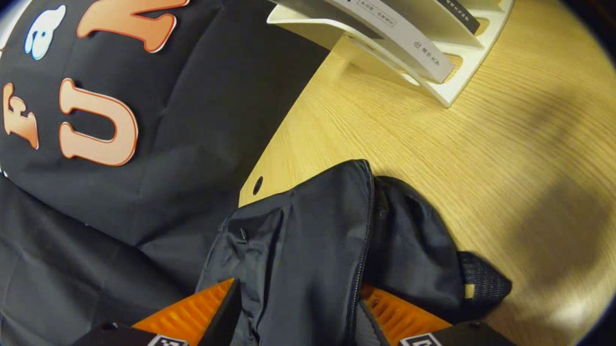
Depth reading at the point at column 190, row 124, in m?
Depth: 0.610m.
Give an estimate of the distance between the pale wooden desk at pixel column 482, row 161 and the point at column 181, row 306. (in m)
approx 0.240m
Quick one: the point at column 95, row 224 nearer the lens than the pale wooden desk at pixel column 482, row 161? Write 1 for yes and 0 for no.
0
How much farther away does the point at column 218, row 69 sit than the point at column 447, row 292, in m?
That's about 0.419m.
